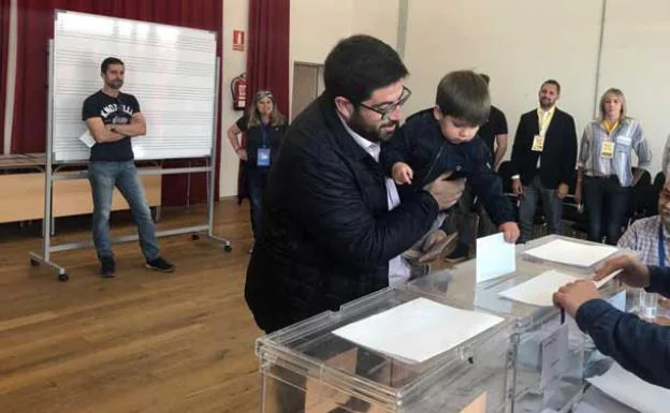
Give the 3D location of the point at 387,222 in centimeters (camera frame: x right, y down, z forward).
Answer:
(11, 4, 142)

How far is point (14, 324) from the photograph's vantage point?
355 centimetres

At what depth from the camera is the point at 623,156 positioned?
5023mm

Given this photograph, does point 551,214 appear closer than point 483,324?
No

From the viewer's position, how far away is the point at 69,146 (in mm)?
4613

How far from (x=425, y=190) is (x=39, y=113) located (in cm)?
535

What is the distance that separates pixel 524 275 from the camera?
1588mm

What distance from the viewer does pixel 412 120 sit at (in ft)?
7.48

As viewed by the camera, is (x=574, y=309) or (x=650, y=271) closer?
(x=574, y=309)

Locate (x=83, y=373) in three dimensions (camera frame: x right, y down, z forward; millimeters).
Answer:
(-1161, 773, 2996)

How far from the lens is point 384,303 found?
4.28 ft

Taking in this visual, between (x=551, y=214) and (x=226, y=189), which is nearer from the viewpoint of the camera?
(x=551, y=214)

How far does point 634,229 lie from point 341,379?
1889 millimetres

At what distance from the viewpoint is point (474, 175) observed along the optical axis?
2.16 metres

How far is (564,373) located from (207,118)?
4.59m

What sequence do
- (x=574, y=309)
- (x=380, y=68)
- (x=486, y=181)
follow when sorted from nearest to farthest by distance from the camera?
(x=574, y=309)
(x=380, y=68)
(x=486, y=181)

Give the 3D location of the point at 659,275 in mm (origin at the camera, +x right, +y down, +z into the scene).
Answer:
(741, 157, 1481)

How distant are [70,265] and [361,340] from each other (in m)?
4.17

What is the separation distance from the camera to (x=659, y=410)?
1.26 m

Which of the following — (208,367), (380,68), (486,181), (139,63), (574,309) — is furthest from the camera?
(139,63)

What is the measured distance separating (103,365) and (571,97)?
5.16m

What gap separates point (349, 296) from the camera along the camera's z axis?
1483mm

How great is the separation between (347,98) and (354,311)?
46cm
